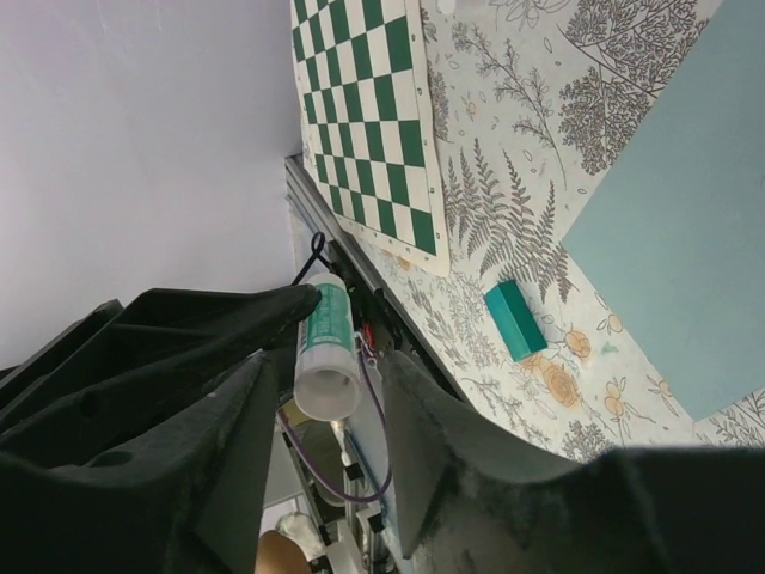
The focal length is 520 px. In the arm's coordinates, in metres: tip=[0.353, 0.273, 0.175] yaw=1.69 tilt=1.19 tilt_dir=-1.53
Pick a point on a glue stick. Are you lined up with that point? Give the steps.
Glue stick: at (325, 391)
Going straight down, the gripper lands at: (329, 356)
Error right in the image ≈ 0.006 m
Error up in the image ≈ -0.007 m
Image right, in the arm's axes = (cos(yaw), sin(yaw)) = (cos(1.69), sin(1.69)) = (-0.119, 0.993)
Image up, in the arm's axes = (-sin(yaw), cos(yaw)) = (-0.993, -0.119)
Move = error right × image right + error up × image up = 0.006 × (-0.119, 0.993) + (-0.007) × (-0.993, -0.119) = (0.006, 0.007) m
Goal = tip + move = (0.353, 0.273) + (0.006, 0.007) = (0.359, 0.280) m
Length of the move = √(0.006² + 0.007²) = 0.009 m
Lined up (within 0.02 m)? 0.009 < 0.02, so yes
